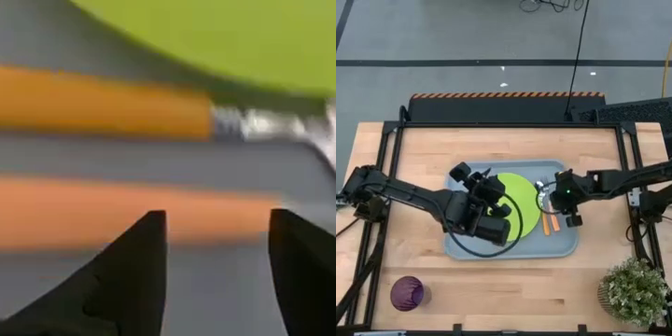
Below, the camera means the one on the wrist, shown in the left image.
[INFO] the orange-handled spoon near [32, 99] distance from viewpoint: 12.5 centimetres
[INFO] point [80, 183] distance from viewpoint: 12.8 centimetres
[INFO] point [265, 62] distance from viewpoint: 12.6 centimetres
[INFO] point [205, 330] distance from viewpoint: 13.5 centimetres
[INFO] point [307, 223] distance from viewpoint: 9.5 centimetres
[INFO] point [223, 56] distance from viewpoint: 12.4 centimetres
